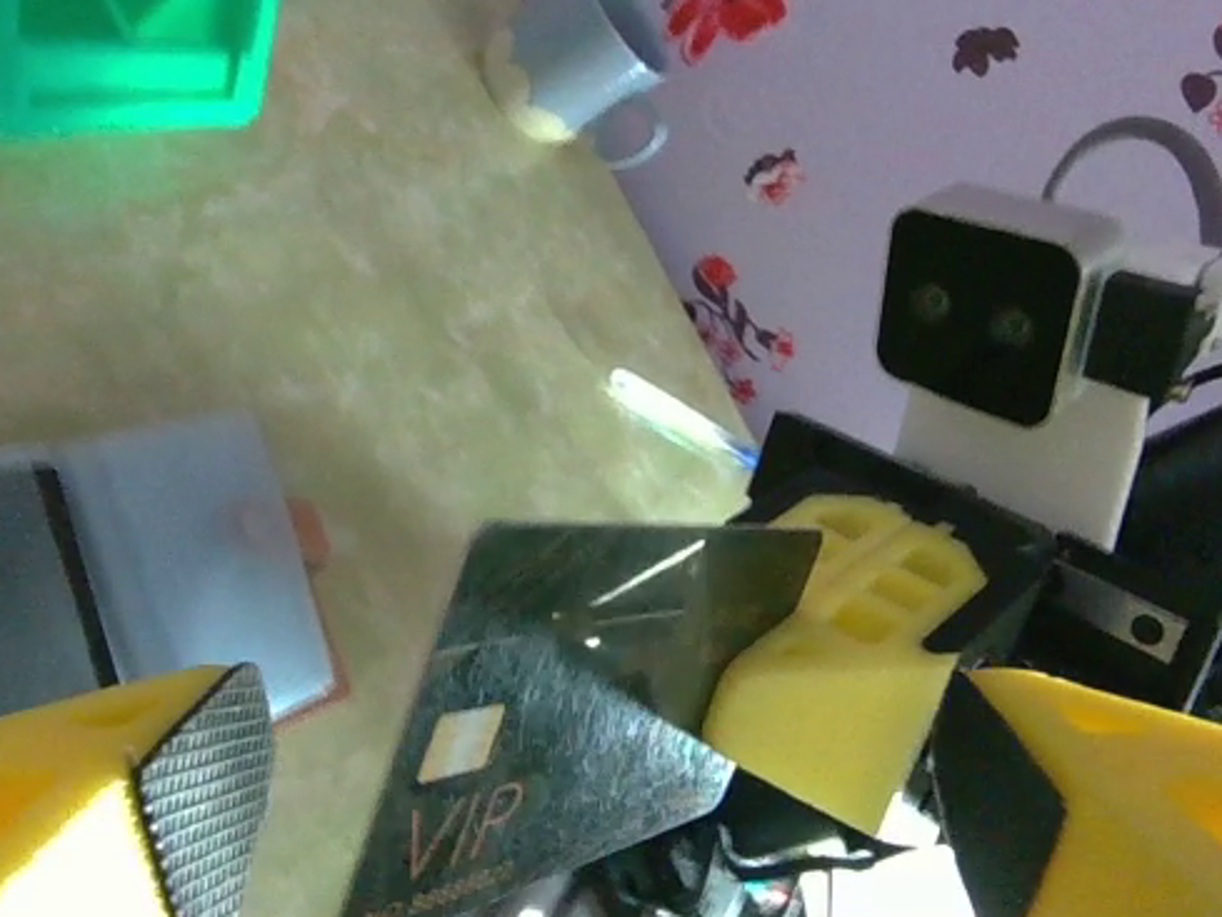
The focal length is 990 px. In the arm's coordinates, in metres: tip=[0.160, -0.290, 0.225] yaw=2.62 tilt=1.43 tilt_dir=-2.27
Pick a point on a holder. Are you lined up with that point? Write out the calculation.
Holder: pixel (68, 588)
Going straight down, the gripper lands at: (435, 724)
Offset right in the picture ≈ 0.017 m, ignoring height (the point only appears left of the landing spot because of the viewpoint)
Offset up in the picture ≈ 0.097 m
Picture right, in the arm's axes = (cos(yaw), sin(yaw)) = (cos(2.62), sin(2.62)) = (-0.867, 0.498)
Picture up, in the arm's axes = (-sin(yaw), cos(yaw)) = (-0.498, -0.867)
Move = offset right · picture right + offset up · picture up = 0.017 · (-0.867, 0.498) + 0.097 · (-0.498, -0.867) = (-0.063, -0.076) m
New position = tip + move = (0.160, -0.290) + (-0.063, -0.076) = (0.097, -0.366) m
Length of the move = √((-0.063)² + (-0.076)²) = 0.099 m
Lined up (within 0.02 m)? 0.099 ≥ 0.02, so no
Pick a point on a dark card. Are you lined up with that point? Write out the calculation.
Dark card: pixel (543, 753)
Going straight down, the gripper lands at: (435, 724)
Offset right in the picture ≈ 0.024 m
Offset up in the picture ≈ 0.008 m, ignoring height (the point only appears below the landing spot because of the viewpoint)
Picture right, in the arm's axes = (cos(yaw), sin(yaw)) = (cos(2.62), sin(2.62)) = (-0.867, 0.498)
Picture up, in the arm's axes = (-sin(yaw), cos(yaw)) = (-0.498, -0.867)
Move = offset right · picture right + offset up · picture up = 0.024 · (-0.867, 0.498) + 0.008 · (-0.498, -0.867) = (-0.025, 0.005) m
New position = tip + move = (0.160, -0.290) + (-0.025, 0.005) = (0.135, -0.285) m
Length of the move = √((-0.025)² + 0.005²) = 0.025 m
Lined up (within 0.02 m)? 0.025 ≥ 0.02, so no
